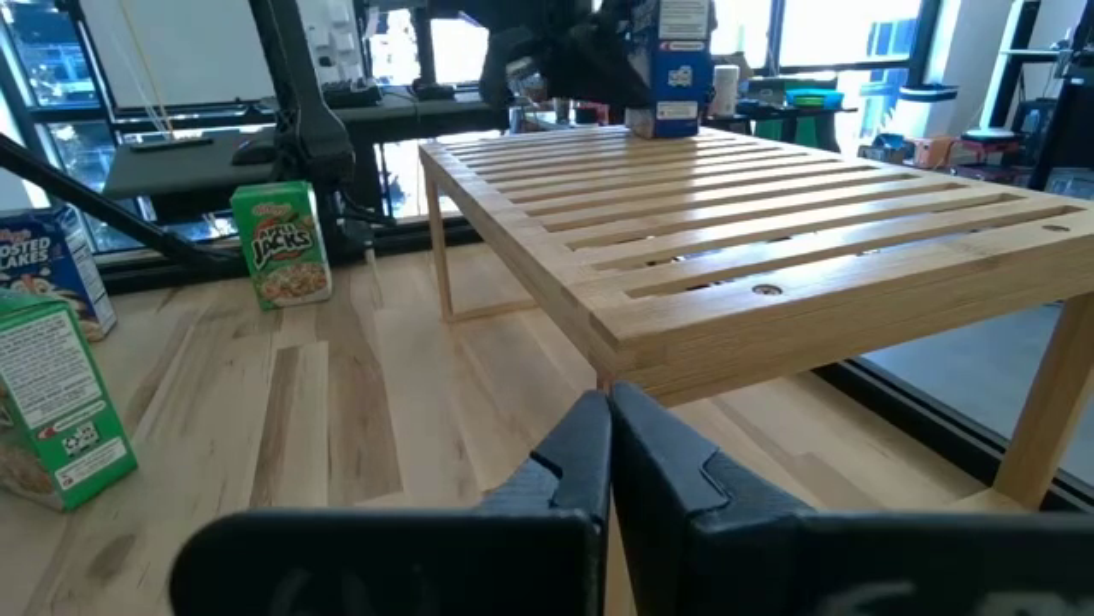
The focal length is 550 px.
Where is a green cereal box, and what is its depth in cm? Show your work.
Pixel: (65, 452)
Opposite edges: (68, 305), (68, 509)
Span in the image = 509 - 305 = 204 px
True span ≈ 12.2 cm
Distance from the camera = focal length · true span / span in the image = 550 · 12.2 / 204 = 32.9 cm
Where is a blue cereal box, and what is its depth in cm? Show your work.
Pixel: (677, 77)
Opposite edges: (635, 69), (711, 69)
Span in the image = 711 - 635 = 76 px
True span ≈ 6.1 cm
Distance from the camera = focal length · true span / span in the image = 550 · 6.1 / 76 = 44.1 cm
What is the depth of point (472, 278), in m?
0.643
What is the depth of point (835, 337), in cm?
18.1
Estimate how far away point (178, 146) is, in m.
1.142
